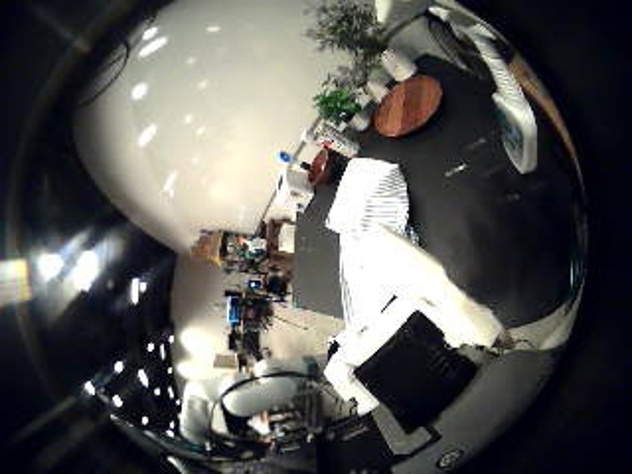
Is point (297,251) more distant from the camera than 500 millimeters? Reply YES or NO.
YES

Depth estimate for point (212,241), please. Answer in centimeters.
Depth: 212.7 centimeters.

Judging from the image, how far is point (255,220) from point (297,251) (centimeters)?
It comes to 125.7 centimeters.

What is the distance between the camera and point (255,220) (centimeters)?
Around 193.5 centimeters.

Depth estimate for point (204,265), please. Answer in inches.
The camera is 182.1 inches from point (204,265).

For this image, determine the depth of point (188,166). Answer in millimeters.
1005 millimeters or so.

